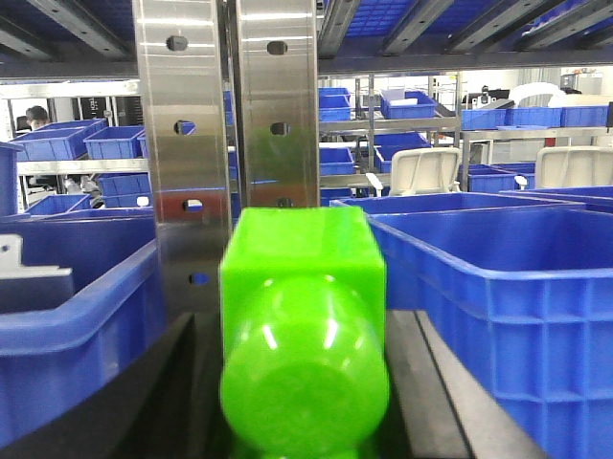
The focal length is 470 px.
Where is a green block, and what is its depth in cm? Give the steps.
Location: (304, 288)
Edge pixels: (222, 332), (384, 332)
Size in pixels = 384 - 222 = 162 px
Actual size ≈ 3.3 cm
Distance = focal length × actual size / size in pixels = 470 × 3.3 / 162 = 9.6 cm
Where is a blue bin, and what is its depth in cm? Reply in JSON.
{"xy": [498, 288], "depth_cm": 26.9}
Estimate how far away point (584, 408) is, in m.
0.290
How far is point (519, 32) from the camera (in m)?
0.951
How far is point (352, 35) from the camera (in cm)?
95.9
